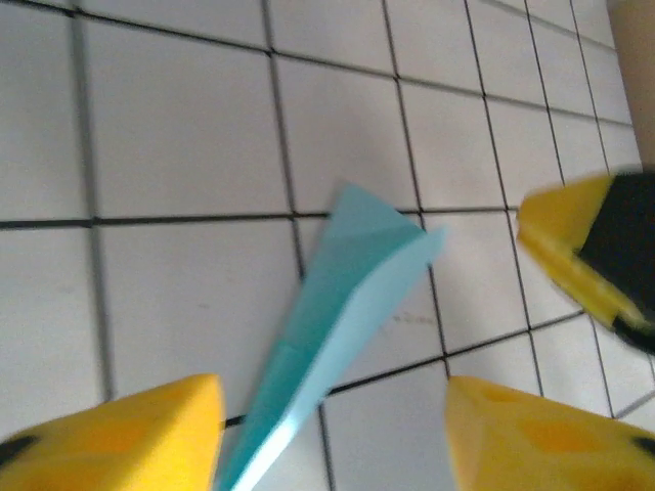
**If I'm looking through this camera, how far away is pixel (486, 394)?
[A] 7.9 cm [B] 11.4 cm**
A

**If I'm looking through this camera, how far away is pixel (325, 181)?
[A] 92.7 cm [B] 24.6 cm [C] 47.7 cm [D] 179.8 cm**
B

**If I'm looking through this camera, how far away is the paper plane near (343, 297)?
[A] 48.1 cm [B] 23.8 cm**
B

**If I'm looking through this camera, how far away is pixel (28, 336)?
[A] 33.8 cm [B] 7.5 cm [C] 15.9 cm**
C

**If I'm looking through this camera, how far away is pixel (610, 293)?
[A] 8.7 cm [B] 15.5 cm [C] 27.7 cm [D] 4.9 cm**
B

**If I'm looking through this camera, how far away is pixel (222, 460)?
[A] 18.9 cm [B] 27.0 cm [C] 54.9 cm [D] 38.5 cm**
A

